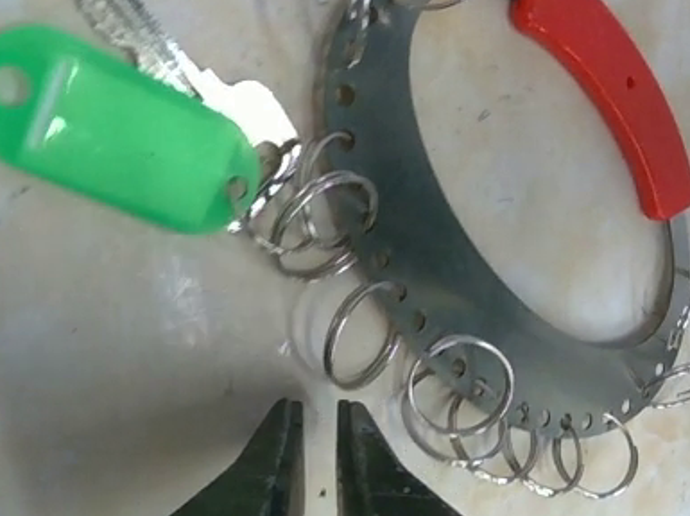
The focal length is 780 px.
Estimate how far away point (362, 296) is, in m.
0.159
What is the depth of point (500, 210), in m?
0.176
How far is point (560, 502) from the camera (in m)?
0.203
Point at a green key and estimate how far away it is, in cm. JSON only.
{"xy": [70, 115], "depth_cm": 11.9}
